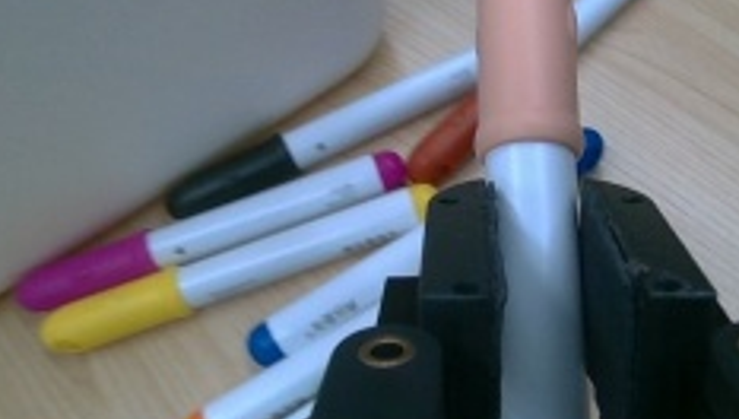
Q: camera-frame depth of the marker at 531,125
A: Approximately 0.103 m.
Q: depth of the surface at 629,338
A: Approximately 0.074 m.
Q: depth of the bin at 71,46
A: Approximately 0.184 m.
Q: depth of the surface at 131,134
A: Approximately 0.219 m.
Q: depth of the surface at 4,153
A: Approximately 0.200 m.
